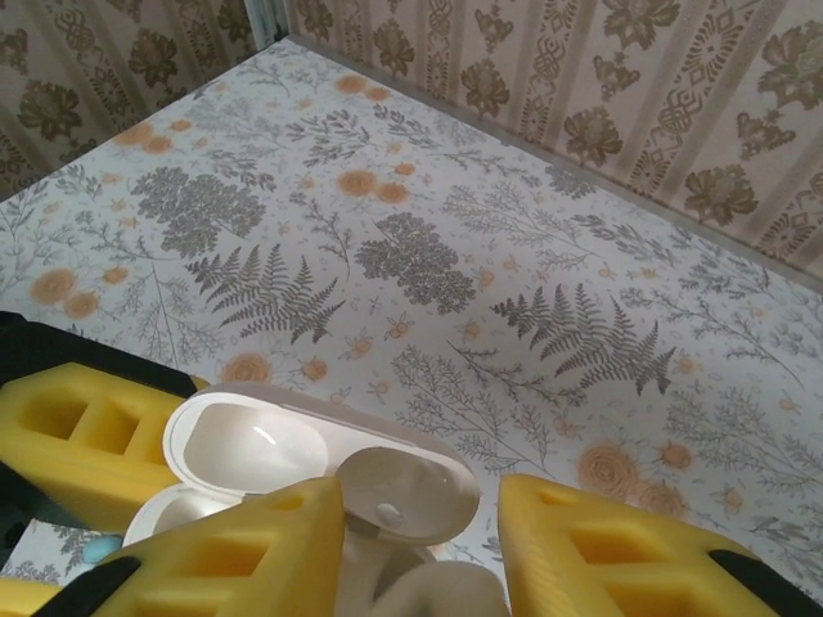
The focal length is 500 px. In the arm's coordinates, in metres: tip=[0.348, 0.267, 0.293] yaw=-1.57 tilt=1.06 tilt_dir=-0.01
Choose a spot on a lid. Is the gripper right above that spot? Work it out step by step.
Lid: pixel (241, 440)
Spot straight below the gripper: (421, 502)
Error right in the picture ≈ -0.032 m
Error up in the picture ≈ 0.008 m
Picture right, in the arm's axes = (cos(yaw), sin(yaw)) = (cos(-1.57), sin(-1.57)) = (0.001, -1.000)
Picture up, in the arm's axes = (-sin(yaw), cos(yaw)) = (1.000, 0.001)
Move = error right × picture right + error up × picture up = -0.032 × (0.001, -1.000) + 0.008 × (1.000, 0.001) = (0.008, 0.032) m
Goal = tip + move = (0.348, 0.267) + (0.008, 0.032) = (0.356, 0.299) m
Distance to move = √(0.008² + 0.032²) = 0.033 m
Lined up (within 0.02 m)? 0.033 ≥ 0.02, so no
